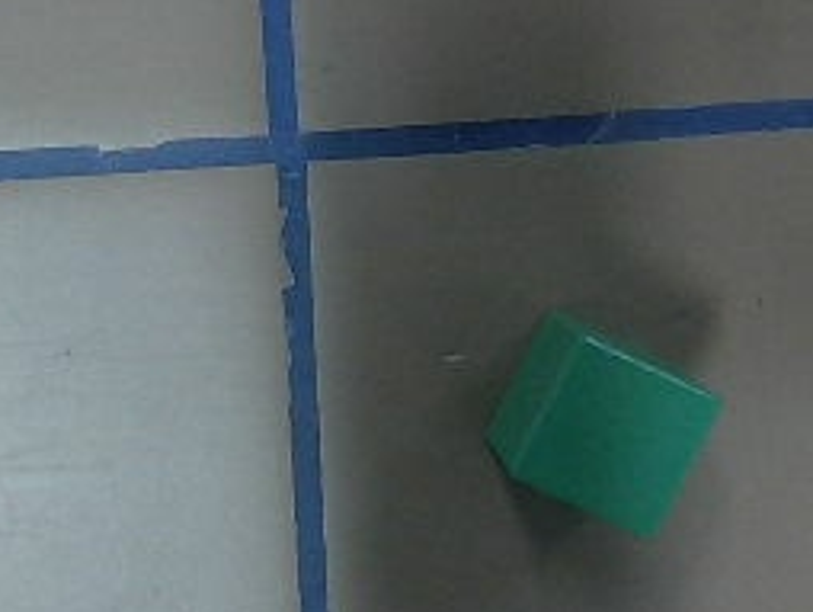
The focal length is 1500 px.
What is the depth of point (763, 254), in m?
0.50
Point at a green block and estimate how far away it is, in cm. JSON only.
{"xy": [603, 430], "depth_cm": 47.1}
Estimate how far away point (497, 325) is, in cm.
51.0
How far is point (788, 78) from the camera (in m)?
0.49
